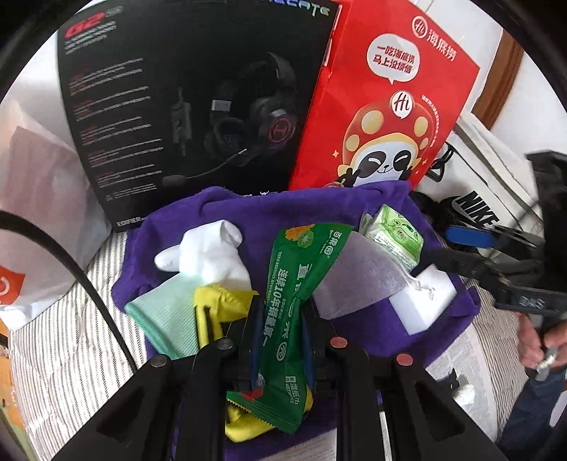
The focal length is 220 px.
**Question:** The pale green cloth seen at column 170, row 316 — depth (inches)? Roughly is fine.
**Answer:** 5 in

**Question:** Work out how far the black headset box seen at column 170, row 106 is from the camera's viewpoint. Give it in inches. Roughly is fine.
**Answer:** 5 in

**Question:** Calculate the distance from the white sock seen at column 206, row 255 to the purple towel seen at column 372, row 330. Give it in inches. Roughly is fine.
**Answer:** 7 in

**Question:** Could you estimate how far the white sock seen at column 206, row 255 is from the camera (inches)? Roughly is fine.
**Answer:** 6 in

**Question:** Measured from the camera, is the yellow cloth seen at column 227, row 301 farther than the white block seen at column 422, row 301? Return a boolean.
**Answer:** false

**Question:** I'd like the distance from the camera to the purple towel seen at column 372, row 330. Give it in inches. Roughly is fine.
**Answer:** 7 in

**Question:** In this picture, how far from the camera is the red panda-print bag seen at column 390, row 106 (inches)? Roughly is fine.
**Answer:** 7 in

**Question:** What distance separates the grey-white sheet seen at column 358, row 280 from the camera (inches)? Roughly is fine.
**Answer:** 8 in

